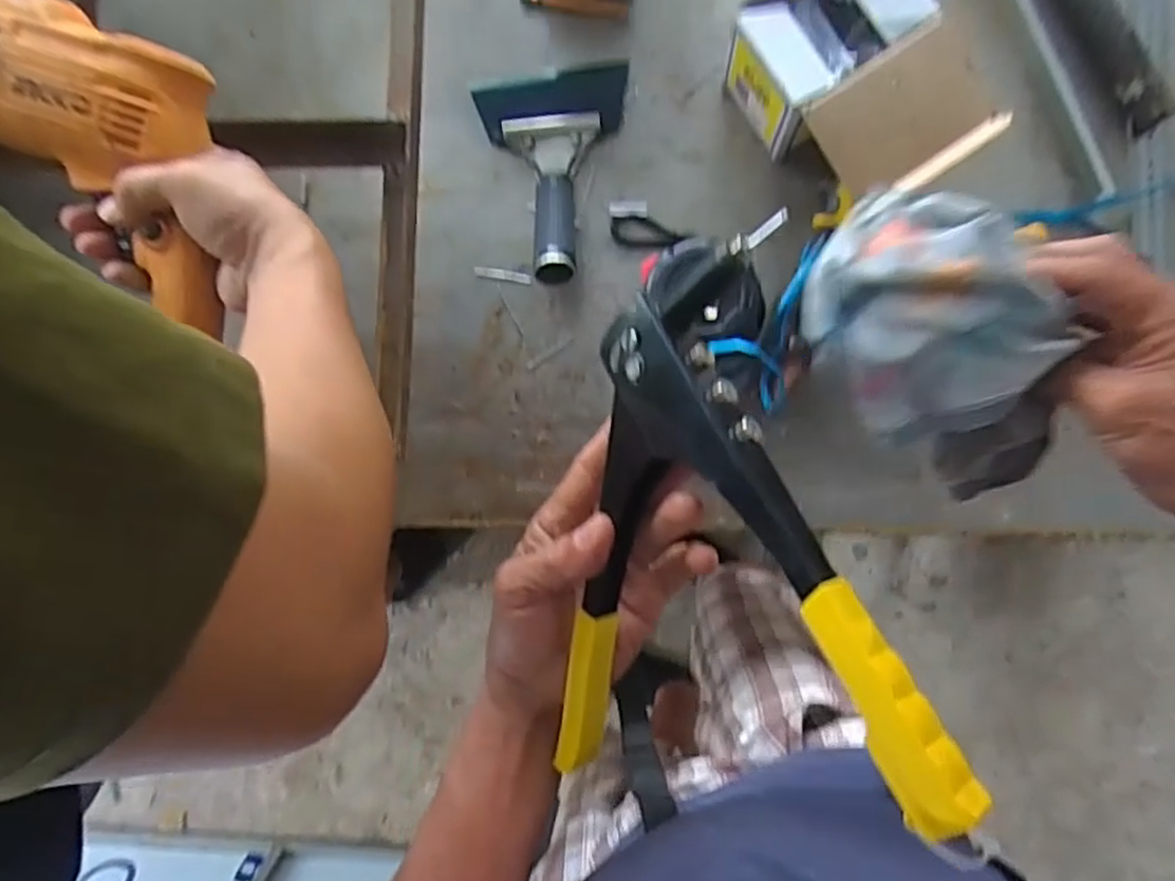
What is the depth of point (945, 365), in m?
0.32
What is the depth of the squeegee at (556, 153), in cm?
55.9
